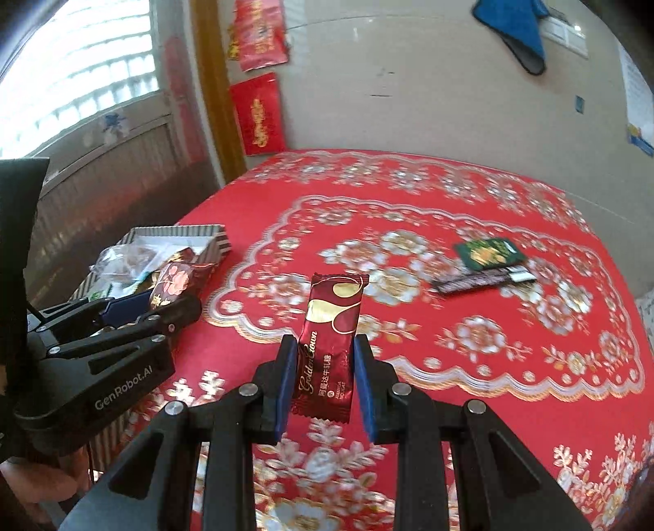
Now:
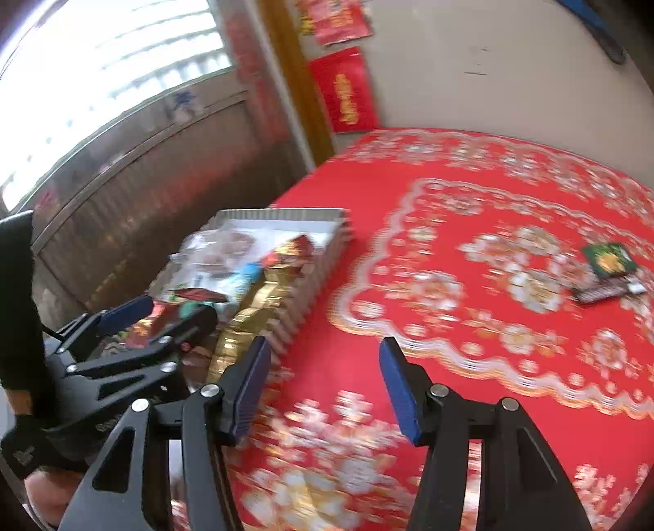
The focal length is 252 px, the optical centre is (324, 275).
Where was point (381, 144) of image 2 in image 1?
[281, 166]
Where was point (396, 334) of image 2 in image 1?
[250, 325]
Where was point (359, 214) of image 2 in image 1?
[242, 229]
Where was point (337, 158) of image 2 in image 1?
[238, 180]
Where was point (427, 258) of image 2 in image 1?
[287, 263]
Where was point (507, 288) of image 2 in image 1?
hidden
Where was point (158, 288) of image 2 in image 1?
[79, 296]
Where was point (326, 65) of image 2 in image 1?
[245, 90]
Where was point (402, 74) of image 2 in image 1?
[311, 99]
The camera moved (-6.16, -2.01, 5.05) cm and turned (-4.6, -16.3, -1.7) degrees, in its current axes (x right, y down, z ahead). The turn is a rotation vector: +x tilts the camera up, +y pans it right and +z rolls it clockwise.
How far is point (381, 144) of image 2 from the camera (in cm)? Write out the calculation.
Match in image 1: (281, 166)
Lens distortion: too large to triangulate
Depth by eye: about 49.8 cm
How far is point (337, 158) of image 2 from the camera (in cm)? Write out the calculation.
Match in image 1: (238, 180)
Lens distortion: too large to triangulate
Depth by eye: about 49.7 cm
